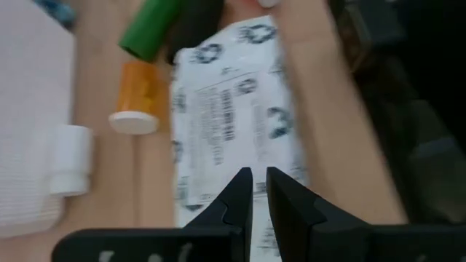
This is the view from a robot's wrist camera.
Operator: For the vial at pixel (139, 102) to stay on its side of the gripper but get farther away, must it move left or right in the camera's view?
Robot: left
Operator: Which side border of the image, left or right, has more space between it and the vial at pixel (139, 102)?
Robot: right
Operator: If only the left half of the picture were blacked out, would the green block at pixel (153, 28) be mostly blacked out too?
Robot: yes
